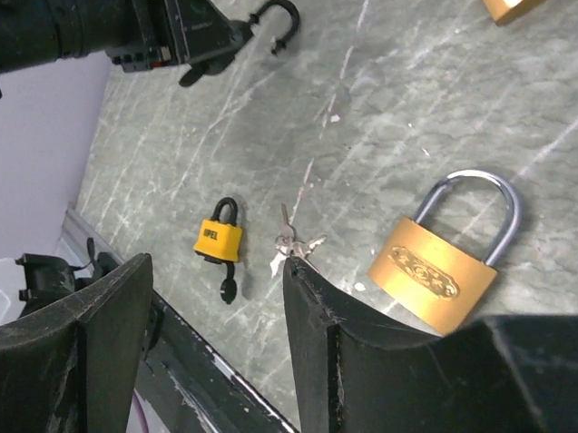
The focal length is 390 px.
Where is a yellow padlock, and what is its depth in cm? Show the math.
Pixel: (434, 278)
Opposite edges: (405, 307), (500, 177)
Apparent size = sqrt((500 - 405)**2 + (307 - 177)**2) = 161 px
Physical size ~ 9.8 cm
Depth = focal length * physical size / apparent size = 390 * 9.8 / 161 = 23.7 cm
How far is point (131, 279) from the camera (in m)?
0.116
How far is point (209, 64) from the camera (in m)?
0.371
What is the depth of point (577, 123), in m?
0.216
